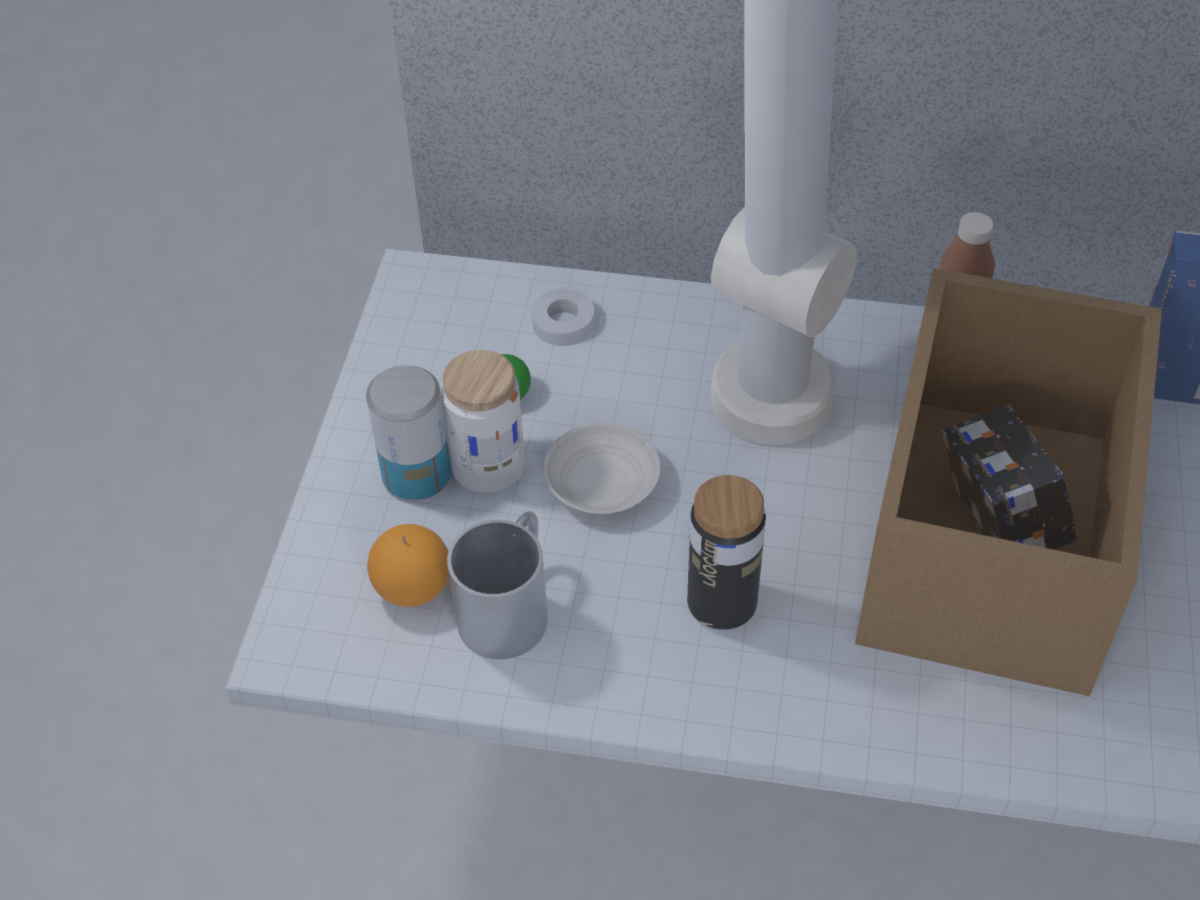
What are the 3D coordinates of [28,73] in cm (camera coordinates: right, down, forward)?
(-104.4, -68.8, 298.2)

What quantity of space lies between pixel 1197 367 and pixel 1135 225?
0.252m

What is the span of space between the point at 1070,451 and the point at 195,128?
185.2 centimetres

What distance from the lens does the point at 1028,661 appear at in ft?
4.475

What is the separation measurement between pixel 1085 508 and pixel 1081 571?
25.9 cm

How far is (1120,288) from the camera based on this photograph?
1.809 meters

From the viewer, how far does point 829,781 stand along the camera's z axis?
4.414ft

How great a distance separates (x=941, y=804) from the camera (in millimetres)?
1343

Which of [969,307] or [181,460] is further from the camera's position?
[181,460]

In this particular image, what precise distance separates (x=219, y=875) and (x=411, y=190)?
124.2cm

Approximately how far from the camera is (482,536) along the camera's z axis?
1.398 metres

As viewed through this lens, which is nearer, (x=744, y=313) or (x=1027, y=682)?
(x=1027, y=682)

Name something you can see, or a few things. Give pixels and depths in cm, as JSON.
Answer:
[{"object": "jar", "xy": [483, 420], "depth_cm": 144.2}]

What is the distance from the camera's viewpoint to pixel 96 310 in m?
2.592

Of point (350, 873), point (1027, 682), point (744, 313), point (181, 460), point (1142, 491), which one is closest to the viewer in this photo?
point (1142, 491)

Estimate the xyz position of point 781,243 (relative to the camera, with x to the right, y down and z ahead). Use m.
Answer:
(0.153, -0.174, 1.378)

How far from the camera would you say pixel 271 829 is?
201.4 cm

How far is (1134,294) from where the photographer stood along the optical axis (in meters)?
1.812
